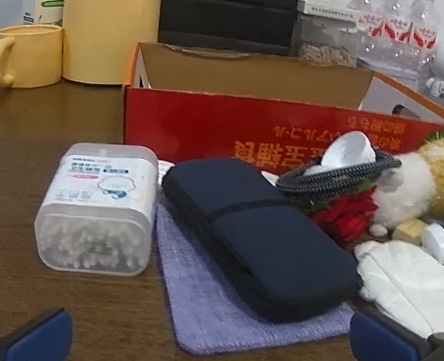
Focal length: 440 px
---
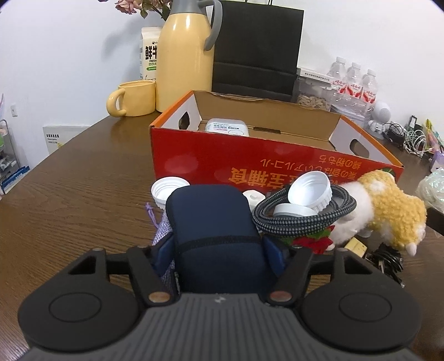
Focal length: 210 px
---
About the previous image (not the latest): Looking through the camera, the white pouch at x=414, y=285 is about 241 mm away.
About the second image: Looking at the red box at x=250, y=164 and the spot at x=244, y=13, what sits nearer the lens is the red box at x=250, y=164.
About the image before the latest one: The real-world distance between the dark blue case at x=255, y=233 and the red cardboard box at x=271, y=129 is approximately 132 mm.
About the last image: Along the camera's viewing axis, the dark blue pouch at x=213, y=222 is 145 mm out.
